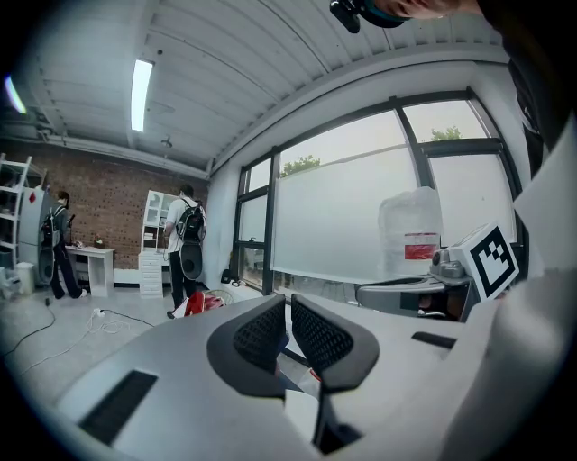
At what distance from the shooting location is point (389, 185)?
42.70 inches

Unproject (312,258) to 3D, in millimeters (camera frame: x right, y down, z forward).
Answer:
(277, 364, 1550)

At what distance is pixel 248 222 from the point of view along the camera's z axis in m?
2.426

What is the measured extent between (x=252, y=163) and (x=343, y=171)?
1.940 meters

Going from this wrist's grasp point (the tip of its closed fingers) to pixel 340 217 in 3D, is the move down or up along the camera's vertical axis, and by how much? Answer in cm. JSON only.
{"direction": "up", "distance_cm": 16.4}

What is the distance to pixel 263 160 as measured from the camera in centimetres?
241.3

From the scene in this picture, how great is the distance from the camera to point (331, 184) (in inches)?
58.94

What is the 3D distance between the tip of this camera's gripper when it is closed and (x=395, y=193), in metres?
1.403

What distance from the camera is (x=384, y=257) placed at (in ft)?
1.861

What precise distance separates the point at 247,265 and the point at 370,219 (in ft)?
7.104

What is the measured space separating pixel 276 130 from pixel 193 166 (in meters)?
2.799

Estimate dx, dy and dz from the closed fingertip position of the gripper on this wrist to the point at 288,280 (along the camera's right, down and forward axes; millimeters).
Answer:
(-3, 661, 1658)

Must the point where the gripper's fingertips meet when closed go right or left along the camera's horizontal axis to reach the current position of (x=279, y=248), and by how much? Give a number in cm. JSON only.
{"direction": "left", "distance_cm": 12.9}

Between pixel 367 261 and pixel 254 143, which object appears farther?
pixel 254 143

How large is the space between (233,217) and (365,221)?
2282 millimetres

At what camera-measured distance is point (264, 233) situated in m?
1.957

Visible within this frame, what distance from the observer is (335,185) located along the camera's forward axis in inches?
57.42

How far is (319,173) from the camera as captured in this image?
161.0 centimetres

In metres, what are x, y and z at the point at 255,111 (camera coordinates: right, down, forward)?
(-0.502, -1.781, 1.670)

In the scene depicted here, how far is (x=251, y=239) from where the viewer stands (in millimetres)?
2287

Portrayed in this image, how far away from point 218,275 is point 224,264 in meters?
0.230

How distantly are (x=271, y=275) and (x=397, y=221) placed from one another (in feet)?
5.651

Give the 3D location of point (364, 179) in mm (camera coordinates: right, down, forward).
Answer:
(782, -497, 1253)

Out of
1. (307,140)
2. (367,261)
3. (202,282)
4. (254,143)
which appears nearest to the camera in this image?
(367,261)

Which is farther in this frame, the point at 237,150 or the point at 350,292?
the point at 237,150

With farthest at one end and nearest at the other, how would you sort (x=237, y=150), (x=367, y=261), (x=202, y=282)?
(x=202, y=282)
(x=237, y=150)
(x=367, y=261)
